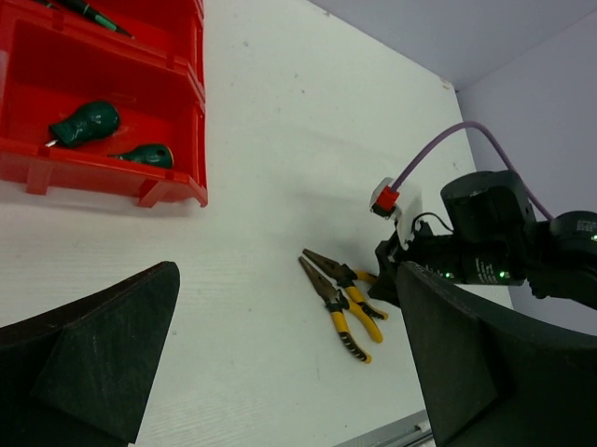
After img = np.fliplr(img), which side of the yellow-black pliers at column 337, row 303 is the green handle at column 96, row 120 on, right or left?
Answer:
Right.
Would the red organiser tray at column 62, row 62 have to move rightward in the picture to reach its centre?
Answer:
Yes.
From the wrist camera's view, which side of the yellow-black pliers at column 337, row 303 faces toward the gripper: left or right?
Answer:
Left.
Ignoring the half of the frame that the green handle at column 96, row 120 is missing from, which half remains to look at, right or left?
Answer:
Left.
